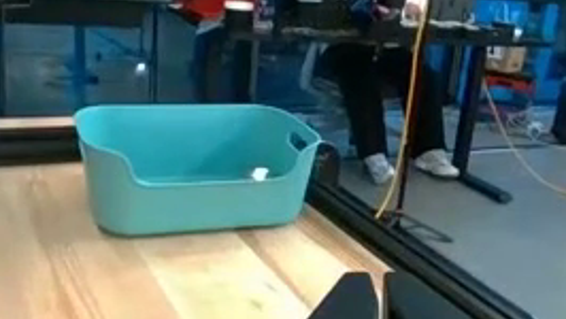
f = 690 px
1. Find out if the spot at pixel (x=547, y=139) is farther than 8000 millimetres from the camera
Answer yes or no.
No
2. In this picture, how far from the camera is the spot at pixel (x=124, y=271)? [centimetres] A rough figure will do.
52 centimetres
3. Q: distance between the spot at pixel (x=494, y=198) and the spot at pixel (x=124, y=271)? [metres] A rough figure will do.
3.00 metres
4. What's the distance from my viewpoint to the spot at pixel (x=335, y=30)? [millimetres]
2517 millimetres
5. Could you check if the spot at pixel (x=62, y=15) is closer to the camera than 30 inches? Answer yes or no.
No
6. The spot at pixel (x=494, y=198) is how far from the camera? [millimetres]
3293 millimetres
